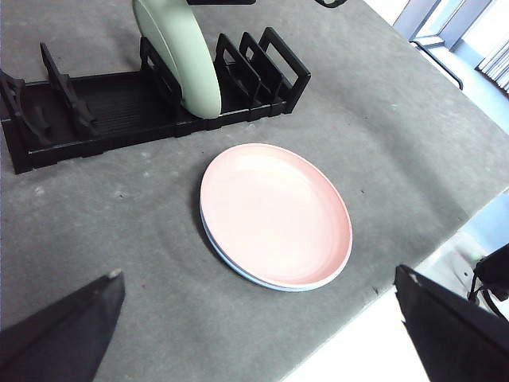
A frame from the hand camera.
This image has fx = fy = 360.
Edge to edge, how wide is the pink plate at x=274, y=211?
~20.0 cm
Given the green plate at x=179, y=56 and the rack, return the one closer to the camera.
the green plate
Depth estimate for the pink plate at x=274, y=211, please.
~46.8 cm
